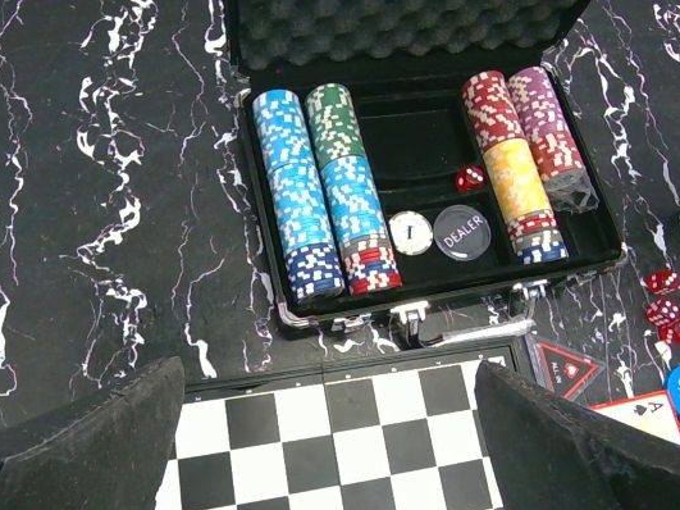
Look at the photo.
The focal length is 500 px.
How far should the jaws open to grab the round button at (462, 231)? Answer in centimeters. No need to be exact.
Around 5 centimeters.
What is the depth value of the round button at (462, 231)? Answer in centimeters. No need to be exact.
Around 43 centimeters.
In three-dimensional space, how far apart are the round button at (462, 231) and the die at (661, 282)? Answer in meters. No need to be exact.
Around 0.19 meters.
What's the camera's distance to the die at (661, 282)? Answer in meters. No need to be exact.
Around 0.44 meters.
